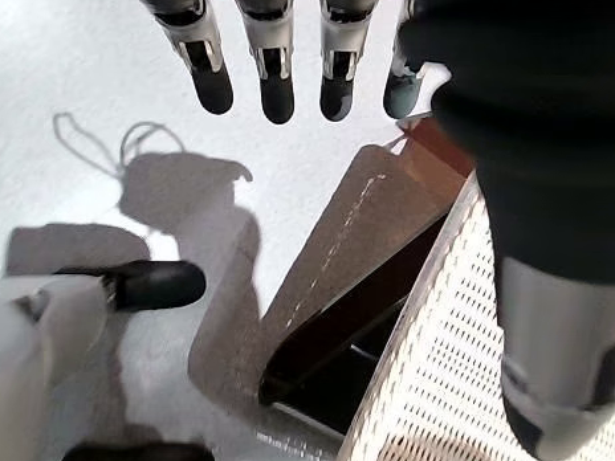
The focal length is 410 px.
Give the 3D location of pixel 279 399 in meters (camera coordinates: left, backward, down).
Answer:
(0.040, -0.568, 0.231)

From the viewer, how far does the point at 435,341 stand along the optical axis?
0.288 meters

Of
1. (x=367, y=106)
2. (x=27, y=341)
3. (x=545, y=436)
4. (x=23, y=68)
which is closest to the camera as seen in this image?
(x=545, y=436)

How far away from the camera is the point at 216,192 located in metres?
0.574

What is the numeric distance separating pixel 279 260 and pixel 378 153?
23.2 cm

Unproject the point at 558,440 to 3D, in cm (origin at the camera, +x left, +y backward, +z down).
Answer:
(-5.4, -9.3, 4.5)

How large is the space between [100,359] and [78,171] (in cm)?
24.2

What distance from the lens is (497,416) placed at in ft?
1.014

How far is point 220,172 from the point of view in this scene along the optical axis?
57.6cm

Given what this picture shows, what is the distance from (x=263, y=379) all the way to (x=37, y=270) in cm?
32.7

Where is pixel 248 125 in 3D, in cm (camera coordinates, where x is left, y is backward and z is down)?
(8.5, -58.9, -15.1)

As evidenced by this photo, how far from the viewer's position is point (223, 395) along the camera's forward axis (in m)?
0.573

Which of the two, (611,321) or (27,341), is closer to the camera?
(611,321)

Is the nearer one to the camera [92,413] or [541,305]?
[541,305]

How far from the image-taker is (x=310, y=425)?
611mm

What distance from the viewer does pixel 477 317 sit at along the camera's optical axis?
0.296 metres

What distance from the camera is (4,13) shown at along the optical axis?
19.00 inches

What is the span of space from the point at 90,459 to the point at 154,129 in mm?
432

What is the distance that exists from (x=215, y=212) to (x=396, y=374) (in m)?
0.371

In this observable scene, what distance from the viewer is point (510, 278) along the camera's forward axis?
0.077m

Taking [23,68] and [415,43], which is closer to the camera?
[415,43]

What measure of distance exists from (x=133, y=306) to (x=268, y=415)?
0.249 meters

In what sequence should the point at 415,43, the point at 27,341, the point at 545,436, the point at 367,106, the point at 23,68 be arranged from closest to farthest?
the point at 415,43 < the point at 545,436 < the point at 27,341 < the point at 23,68 < the point at 367,106
